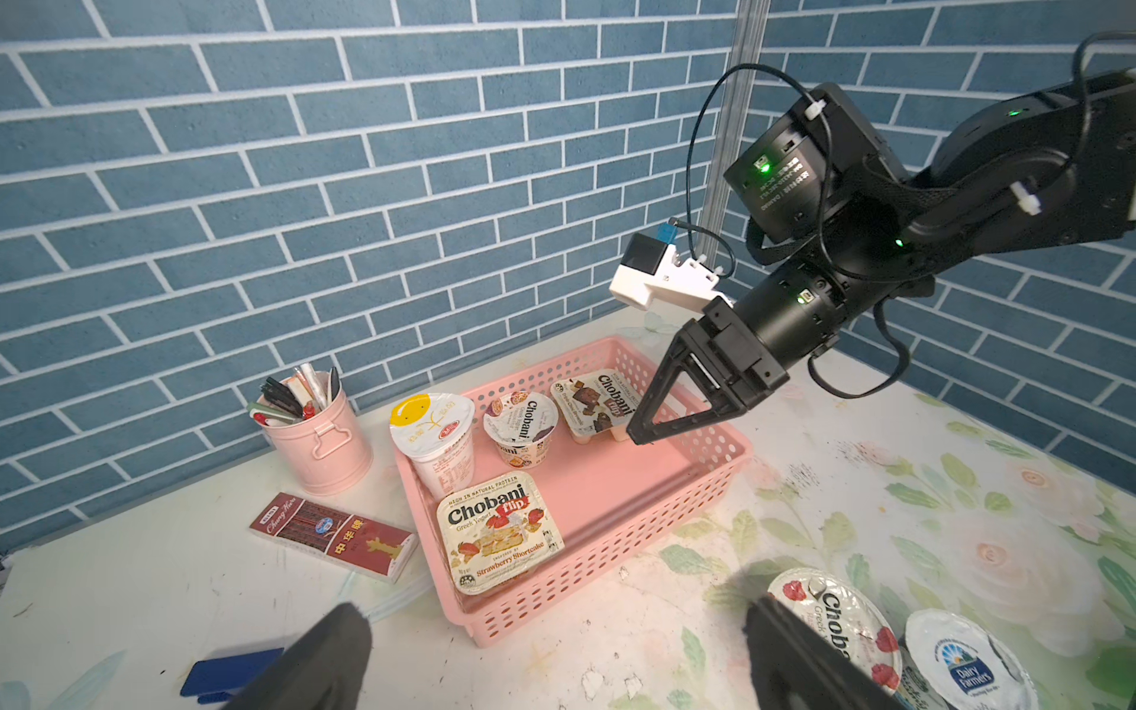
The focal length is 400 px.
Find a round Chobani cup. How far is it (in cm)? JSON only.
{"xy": [522, 415], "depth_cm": 50.6}
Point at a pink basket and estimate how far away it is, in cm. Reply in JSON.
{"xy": [621, 491], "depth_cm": 47.8}
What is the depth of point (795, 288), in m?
0.24
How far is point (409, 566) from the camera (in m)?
0.43
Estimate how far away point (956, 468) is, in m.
0.49
